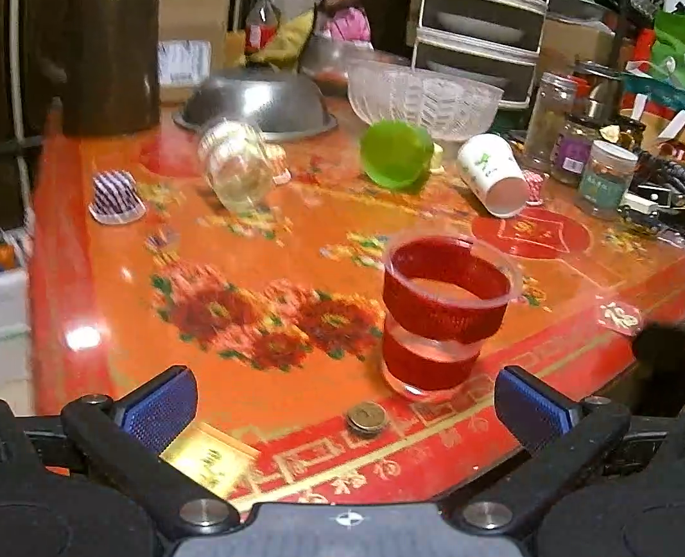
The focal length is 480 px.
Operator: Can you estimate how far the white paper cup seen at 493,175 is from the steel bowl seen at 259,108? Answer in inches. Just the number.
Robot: 13.1
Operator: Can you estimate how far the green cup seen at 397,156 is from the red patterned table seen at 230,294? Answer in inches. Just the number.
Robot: 10.3
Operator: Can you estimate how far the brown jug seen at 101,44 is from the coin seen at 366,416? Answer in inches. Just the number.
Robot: 22.3
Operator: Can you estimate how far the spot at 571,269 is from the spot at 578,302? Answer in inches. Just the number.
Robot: 2.2
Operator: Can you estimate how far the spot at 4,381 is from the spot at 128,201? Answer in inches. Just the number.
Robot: 40.4
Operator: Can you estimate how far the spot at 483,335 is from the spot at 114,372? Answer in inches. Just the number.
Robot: 8.0
